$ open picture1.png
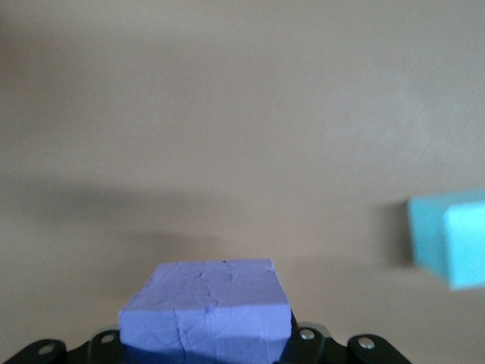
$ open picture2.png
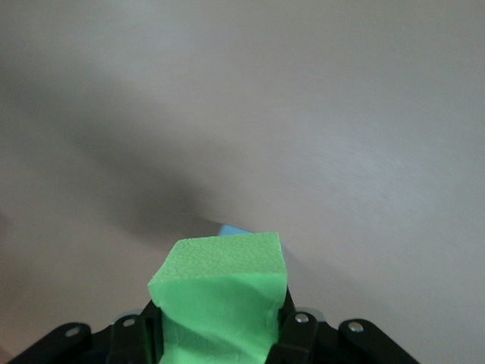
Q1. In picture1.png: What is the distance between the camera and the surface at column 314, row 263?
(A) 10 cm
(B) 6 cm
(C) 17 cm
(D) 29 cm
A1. (D)

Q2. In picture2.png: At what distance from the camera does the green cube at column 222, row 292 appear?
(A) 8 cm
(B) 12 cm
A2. (B)

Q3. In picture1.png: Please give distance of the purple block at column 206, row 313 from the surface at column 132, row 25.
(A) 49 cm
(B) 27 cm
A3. (B)

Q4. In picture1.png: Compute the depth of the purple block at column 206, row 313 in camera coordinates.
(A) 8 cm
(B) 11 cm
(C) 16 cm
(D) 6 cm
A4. (B)

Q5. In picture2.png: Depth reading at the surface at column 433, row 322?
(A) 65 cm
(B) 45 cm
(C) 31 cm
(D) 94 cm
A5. (C)

